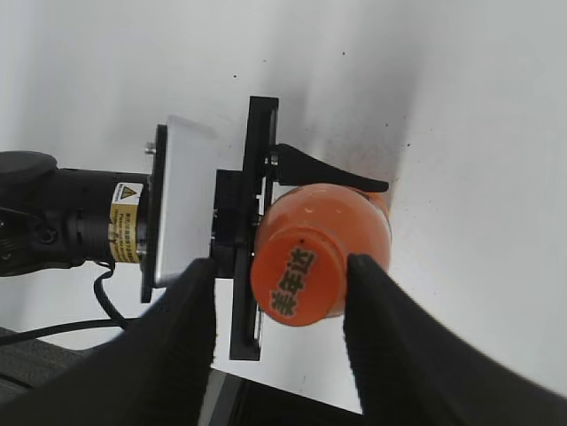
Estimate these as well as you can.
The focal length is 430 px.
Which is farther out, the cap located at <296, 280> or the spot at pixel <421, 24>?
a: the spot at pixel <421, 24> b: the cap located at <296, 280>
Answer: a: the spot at pixel <421, 24>
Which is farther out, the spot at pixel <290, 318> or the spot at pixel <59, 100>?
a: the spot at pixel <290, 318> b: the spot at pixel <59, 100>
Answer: b: the spot at pixel <59, 100>
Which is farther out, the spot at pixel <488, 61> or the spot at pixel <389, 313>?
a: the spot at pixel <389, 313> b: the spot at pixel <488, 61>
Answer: b: the spot at pixel <488, 61>
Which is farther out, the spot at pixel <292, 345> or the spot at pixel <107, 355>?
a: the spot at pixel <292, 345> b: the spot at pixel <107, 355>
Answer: a: the spot at pixel <292, 345>
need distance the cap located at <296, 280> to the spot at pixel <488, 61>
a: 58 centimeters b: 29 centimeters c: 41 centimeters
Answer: b: 29 centimeters
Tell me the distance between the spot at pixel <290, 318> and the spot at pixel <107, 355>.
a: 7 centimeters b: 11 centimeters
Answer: a: 7 centimeters
